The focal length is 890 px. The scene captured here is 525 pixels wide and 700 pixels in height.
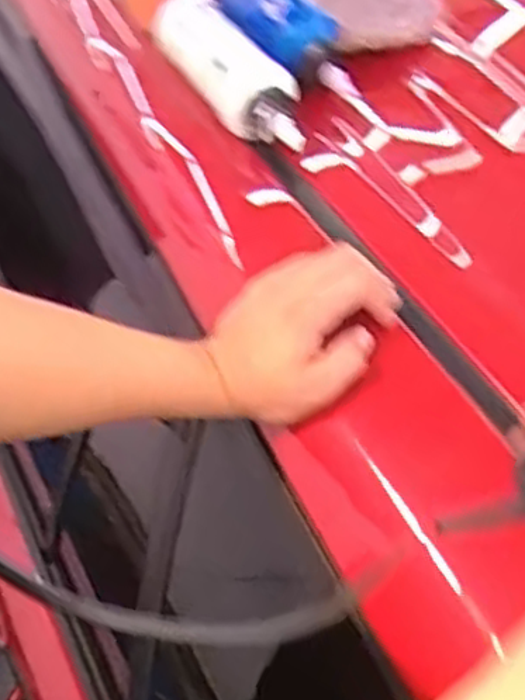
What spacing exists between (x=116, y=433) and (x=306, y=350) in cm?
70.3

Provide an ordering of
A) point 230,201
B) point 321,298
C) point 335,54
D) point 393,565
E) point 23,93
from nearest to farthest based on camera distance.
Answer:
1. point 321,298
2. point 393,565
3. point 335,54
4. point 230,201
5. point 23,93

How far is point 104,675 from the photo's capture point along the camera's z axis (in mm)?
927

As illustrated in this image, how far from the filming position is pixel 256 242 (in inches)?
34.07

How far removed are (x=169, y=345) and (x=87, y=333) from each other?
5.5cm

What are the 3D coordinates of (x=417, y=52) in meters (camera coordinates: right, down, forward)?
(0.133, -0.255, 0.801)

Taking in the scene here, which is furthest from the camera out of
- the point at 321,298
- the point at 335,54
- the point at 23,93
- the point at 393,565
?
the point at 23,93

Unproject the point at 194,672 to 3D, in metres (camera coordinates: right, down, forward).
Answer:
(-0.082, 0.392, 1.051)

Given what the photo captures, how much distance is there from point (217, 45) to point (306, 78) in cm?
8.3

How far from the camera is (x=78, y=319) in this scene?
0.54 meters

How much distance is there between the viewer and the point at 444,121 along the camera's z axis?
2.590 feet

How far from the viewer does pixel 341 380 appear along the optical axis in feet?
1.86

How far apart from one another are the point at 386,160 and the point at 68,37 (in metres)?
0.41

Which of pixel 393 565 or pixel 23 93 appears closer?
pixel 393 565

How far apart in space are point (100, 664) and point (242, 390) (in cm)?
49.5

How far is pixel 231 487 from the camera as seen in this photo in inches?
47.77

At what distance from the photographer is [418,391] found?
587 millimetres

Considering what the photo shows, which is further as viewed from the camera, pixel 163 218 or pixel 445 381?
pixel 163 218

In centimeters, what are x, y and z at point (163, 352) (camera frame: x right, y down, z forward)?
(-6.2, 0.2, 56.5)

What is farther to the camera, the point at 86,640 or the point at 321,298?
the point at 86,640

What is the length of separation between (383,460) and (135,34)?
687mm

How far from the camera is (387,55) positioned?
808 mm

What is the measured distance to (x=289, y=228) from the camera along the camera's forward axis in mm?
844
